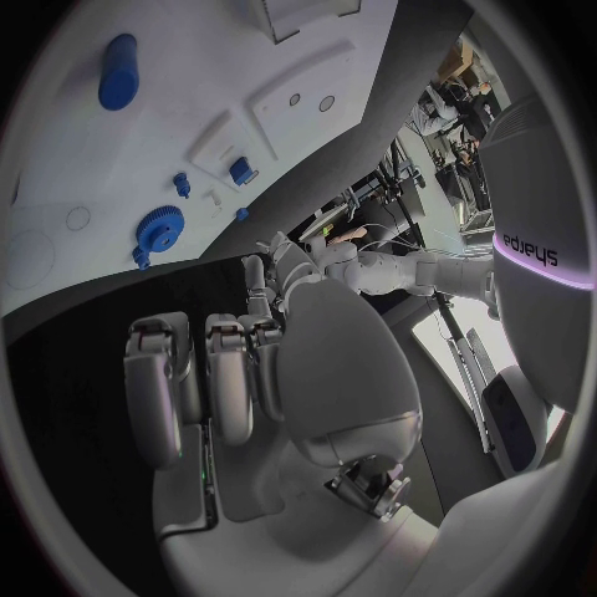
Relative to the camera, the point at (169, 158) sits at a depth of 0.100 m.
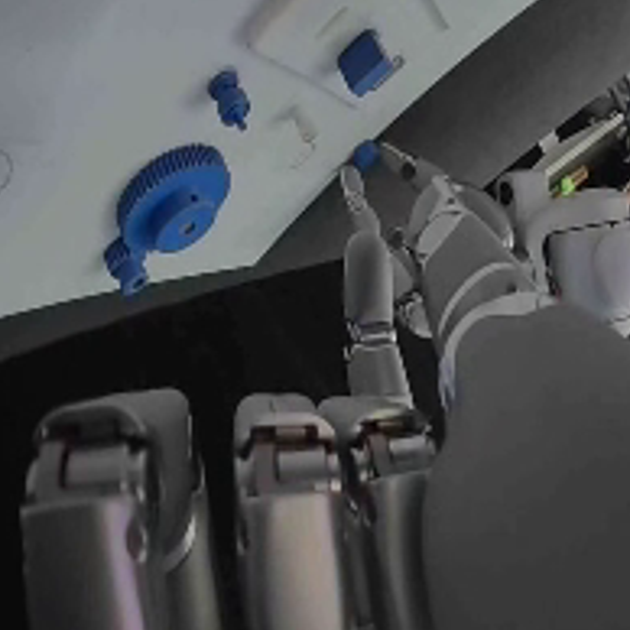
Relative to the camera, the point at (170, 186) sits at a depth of 0.209 m.
